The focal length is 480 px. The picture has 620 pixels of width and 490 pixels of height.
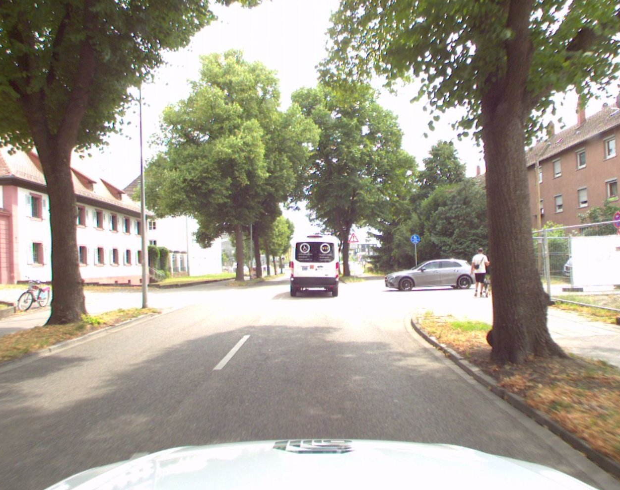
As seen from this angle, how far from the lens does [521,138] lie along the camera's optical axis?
20.7 ft

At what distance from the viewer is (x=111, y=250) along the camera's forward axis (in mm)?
42588

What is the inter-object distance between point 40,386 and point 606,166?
35.2 metres

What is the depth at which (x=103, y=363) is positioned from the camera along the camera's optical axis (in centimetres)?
743

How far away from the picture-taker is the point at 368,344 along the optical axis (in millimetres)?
8530

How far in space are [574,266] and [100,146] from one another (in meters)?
16.3

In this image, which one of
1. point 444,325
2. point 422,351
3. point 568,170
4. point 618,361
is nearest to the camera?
point 618,361

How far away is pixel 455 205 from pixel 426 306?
69.4ft

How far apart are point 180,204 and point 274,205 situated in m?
19.0

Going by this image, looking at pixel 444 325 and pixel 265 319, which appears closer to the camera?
pixel 444 325

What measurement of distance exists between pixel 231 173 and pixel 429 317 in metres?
26.2

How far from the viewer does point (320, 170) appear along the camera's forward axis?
47.0 m

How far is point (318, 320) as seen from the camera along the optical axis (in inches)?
469

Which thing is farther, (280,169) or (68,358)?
(280,169)

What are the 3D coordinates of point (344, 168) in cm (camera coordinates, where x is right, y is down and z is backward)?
(311, -680, -4350)

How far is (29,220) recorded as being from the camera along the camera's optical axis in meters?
30.5

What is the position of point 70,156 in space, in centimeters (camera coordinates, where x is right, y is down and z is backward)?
(-549, -198, -1104)

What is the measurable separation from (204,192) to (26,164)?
13.2m

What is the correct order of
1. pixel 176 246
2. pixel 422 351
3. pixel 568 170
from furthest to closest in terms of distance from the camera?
pixel 176 246 > pixel 568 170 > pixel 422 351

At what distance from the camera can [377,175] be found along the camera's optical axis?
44340 millimetres

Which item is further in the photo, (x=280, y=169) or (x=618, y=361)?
(x=280, y=169)

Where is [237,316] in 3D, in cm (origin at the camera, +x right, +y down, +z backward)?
(-199, 195, -1314)

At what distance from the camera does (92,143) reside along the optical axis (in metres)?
11.6
